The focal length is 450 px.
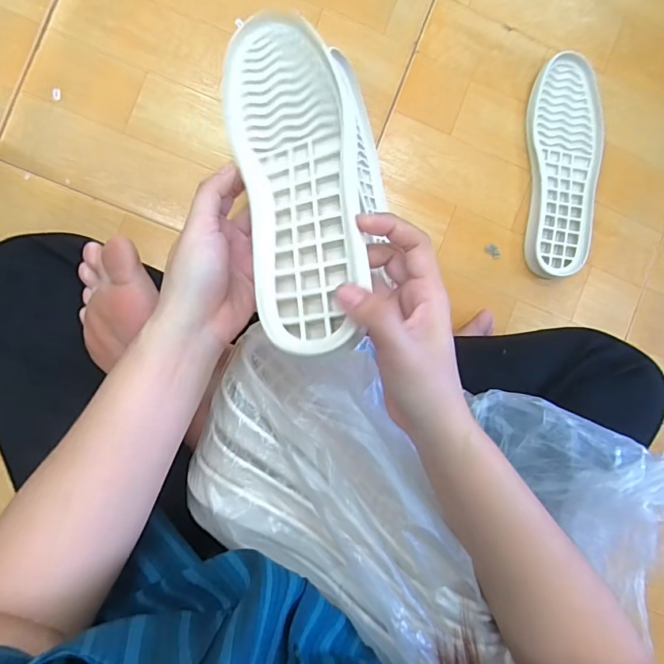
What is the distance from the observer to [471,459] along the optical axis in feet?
0.943

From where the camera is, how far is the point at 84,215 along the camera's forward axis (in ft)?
1.711

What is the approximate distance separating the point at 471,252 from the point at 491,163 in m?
0.115

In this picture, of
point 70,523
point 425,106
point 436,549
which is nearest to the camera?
point 70,523

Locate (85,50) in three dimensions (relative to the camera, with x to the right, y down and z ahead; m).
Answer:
(-0.283, -0.324, 0.517)

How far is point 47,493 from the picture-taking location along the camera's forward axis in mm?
273

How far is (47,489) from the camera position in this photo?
274 mm

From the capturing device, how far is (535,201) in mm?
570

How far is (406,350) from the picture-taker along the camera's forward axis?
0.263 meters

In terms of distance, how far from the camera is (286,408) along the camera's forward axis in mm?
336

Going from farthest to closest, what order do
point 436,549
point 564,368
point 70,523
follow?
point 564,368, point 436,549, point 70,523

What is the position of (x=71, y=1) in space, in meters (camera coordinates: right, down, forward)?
(-0.298, -0.379, 0.515)

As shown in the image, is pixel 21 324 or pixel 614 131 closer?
pixel 21 324

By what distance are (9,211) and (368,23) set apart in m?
0.481

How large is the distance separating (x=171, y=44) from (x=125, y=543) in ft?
1.766

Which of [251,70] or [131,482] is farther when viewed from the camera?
[251,70]

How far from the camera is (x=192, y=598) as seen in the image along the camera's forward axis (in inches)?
11.93

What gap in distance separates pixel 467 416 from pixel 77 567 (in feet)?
0.838

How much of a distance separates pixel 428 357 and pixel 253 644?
17.5cm

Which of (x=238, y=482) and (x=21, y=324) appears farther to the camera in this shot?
(x=21, y=324)

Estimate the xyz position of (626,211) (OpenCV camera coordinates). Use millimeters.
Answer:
(394, -162, 602)

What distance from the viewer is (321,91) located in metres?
0.330

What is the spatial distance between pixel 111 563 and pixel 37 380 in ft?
0.671
